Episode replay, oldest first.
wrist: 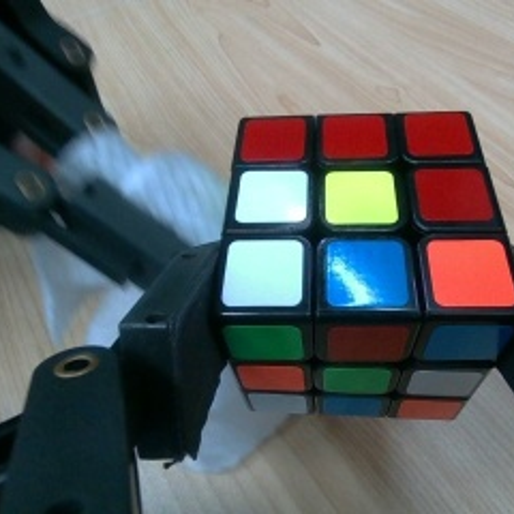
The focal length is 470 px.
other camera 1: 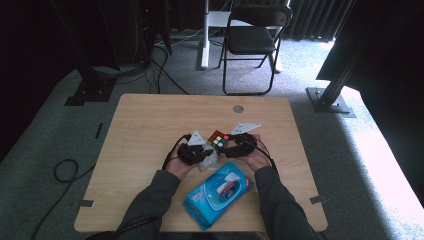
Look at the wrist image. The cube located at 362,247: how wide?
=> Approximately 47 millimeters.
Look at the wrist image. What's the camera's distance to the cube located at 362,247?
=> Estimated at 77 millimeters.
